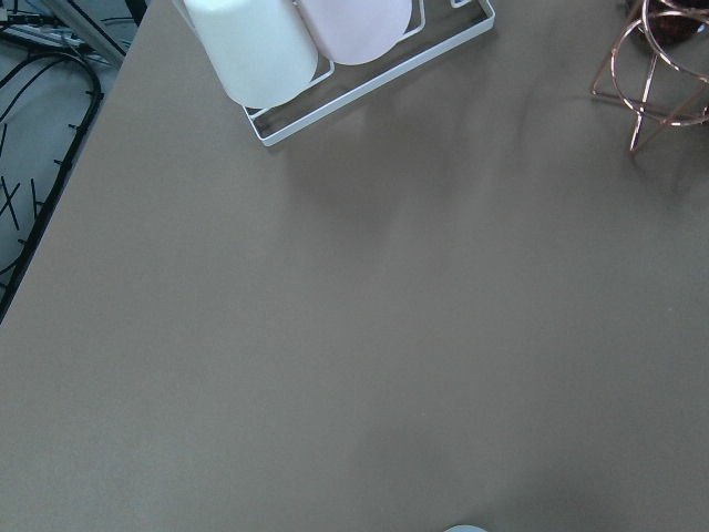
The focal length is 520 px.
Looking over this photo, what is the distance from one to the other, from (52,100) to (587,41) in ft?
3.755

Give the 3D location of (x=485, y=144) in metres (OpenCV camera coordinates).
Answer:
(0.108, -0.103, 0.428)

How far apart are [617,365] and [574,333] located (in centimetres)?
3.8

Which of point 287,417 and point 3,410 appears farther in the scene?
point 3,410

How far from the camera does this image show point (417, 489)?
0.391 metres

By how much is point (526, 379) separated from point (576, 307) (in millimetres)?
67

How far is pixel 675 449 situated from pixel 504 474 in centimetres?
12.1

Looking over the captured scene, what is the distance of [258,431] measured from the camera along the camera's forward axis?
16.45 inches

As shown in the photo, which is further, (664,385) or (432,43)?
(432,43)

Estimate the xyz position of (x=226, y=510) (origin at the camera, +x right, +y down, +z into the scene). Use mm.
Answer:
(-103, 193, 411)

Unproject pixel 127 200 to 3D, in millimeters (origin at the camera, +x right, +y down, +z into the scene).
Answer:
(-208, -63, 473)

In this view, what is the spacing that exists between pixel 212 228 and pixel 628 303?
34.5cm

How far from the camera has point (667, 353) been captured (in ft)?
1.242

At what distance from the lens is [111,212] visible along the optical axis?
1.553 ft

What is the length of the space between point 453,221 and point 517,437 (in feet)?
0.570

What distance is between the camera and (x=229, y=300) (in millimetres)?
441

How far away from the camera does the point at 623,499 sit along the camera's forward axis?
36.7 centimetres

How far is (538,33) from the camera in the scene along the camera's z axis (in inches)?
17.17

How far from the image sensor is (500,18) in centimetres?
44.4

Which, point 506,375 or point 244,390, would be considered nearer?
point 506,375

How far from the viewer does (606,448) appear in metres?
0.374
